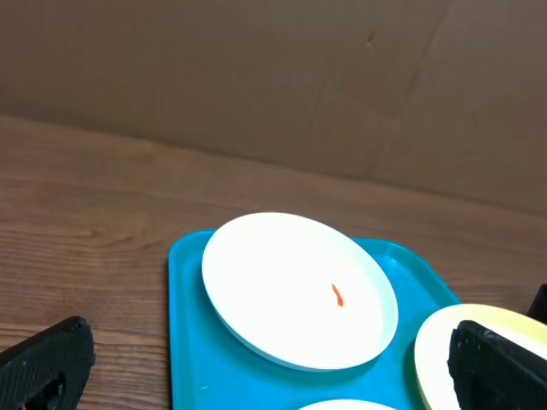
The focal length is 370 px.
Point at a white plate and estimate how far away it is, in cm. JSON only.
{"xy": [278, 260], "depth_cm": 38.0}
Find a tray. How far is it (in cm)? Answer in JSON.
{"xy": [226, 377], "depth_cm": 26.8}
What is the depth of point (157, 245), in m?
0.38
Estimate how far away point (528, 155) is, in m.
0.69
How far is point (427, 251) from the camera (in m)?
0.51
